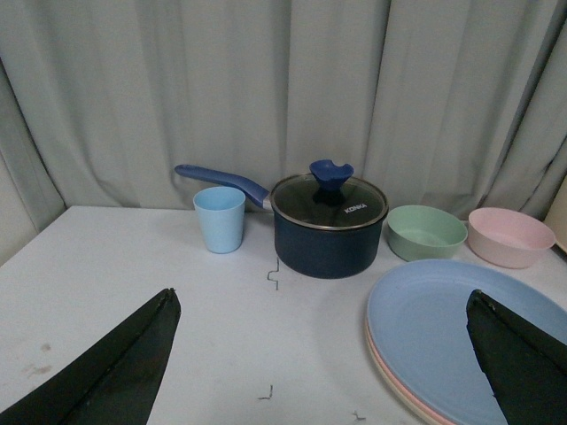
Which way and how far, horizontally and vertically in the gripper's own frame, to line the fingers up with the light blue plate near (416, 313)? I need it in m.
0.154 metres to the right, 0.246 metres down.
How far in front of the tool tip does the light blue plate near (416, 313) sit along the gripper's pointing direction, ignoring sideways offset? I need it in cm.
About 23.5 centimetres.
